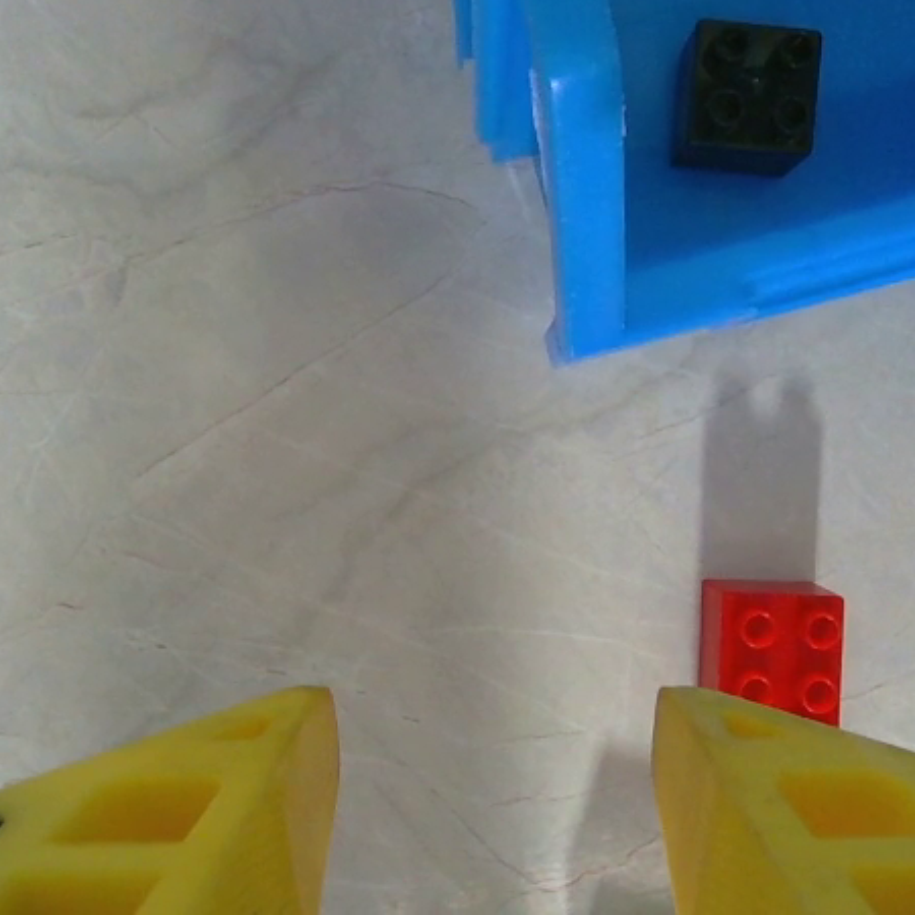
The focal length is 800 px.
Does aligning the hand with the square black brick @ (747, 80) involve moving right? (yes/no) Yes
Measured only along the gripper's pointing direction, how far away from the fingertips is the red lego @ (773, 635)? 8.7 cm
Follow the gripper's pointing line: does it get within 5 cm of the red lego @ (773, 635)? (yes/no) No
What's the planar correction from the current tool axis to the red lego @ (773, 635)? 7.0 cm right, 6.0 cm down
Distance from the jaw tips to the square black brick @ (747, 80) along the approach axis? 15.0 cm
